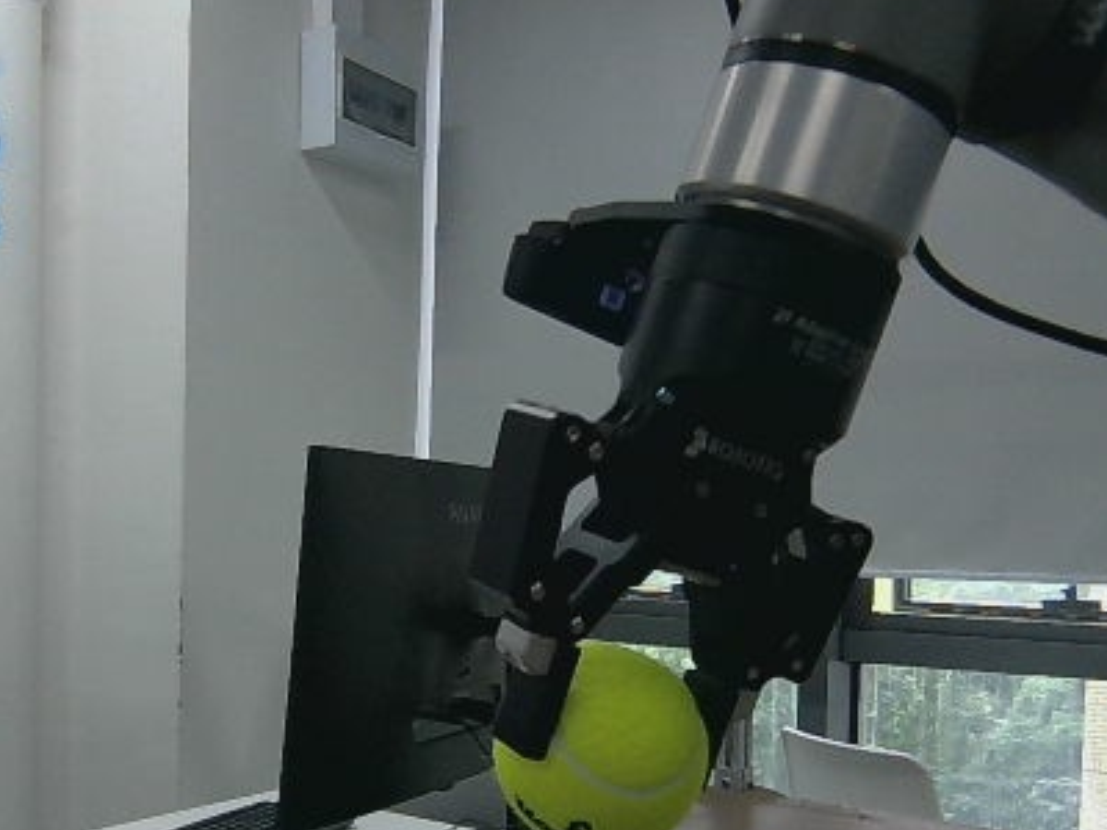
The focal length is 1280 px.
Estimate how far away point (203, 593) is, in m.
2.471
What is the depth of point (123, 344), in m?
2.496
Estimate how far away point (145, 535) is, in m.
2.467
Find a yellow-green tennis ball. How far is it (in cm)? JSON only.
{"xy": [618, 778], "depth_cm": 34.0}
